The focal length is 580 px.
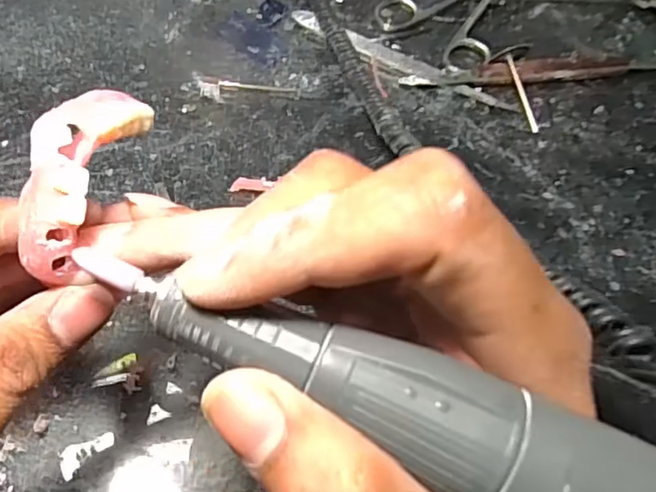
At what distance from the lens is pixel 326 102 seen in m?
0.327

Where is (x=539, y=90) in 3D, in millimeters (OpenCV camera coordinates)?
(111, -86, 362)

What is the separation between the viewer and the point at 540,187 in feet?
1.073

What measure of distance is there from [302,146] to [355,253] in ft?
0.693

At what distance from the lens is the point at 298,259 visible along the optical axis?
10.5cm

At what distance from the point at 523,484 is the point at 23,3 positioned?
1.162 ft

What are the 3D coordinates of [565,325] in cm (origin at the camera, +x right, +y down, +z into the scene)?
(4.2, 1.5, 12.3)

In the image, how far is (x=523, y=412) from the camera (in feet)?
0.371

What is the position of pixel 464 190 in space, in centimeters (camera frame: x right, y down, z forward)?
(2.1, -0.9, 10.4)

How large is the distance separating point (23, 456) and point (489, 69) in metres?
0.304

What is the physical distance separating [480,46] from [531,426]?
0.977ft

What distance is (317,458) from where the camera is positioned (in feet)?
0.341

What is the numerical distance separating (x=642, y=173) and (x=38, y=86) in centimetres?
32.0

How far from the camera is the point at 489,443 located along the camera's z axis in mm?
110

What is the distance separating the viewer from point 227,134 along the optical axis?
30.3 centimetres

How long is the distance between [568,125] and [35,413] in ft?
1.009

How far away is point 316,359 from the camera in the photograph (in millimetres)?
114

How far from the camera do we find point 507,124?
345mm
